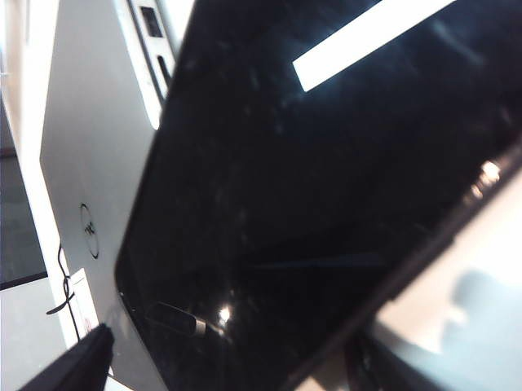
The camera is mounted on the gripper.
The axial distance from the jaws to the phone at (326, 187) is 1.0 centimetres.
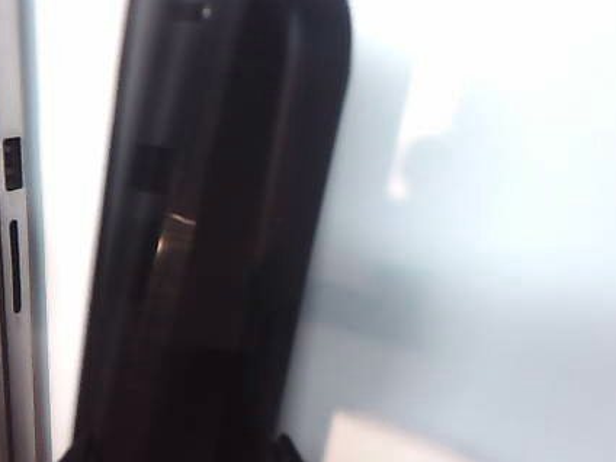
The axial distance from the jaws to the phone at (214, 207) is 4.1 centimetres.
